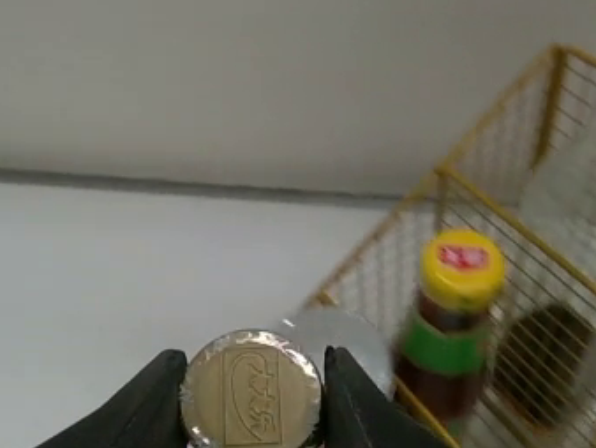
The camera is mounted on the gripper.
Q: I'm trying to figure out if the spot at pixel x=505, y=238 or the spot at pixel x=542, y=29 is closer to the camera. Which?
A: the spot at pixel x=505, y=238
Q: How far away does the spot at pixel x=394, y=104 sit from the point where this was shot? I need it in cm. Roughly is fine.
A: approx. 56 centimeters
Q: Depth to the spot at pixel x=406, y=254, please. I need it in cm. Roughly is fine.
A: approx. 57 centimeters
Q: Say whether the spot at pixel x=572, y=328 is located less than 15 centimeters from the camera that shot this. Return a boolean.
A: false
